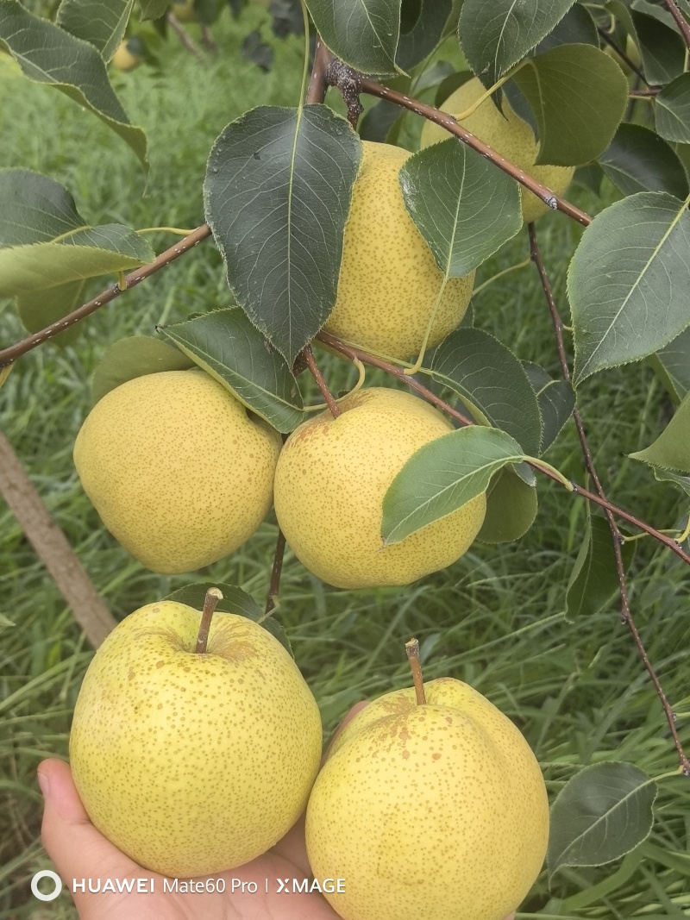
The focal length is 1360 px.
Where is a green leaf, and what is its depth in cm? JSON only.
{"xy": [283, 215], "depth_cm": 49.9}
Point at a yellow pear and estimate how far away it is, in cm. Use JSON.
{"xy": [194, 741], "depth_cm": 46.9}
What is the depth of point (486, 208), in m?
0.52
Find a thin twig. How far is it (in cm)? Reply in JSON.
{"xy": [459, 133], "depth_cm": 51.4}
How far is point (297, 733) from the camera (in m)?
0.50
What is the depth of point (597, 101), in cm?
53.4
